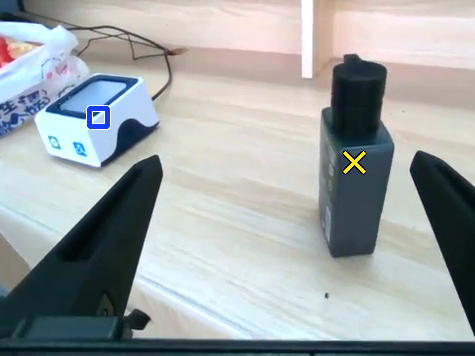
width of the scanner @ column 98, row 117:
14.7 centimeters
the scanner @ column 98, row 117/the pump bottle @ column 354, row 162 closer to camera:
the pump bottle
